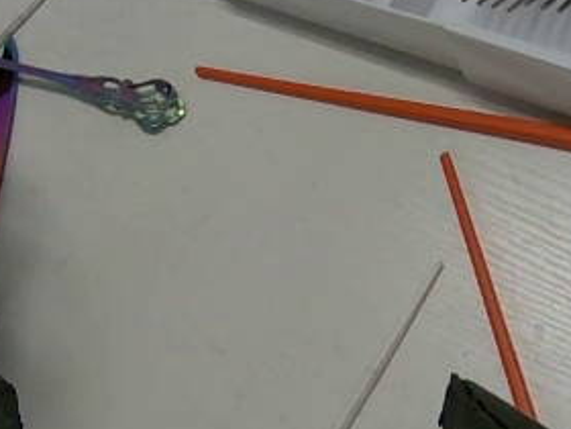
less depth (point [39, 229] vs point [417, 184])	Point [417, 184].
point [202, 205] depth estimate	379 mm.
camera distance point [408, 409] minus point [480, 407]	182 mm.
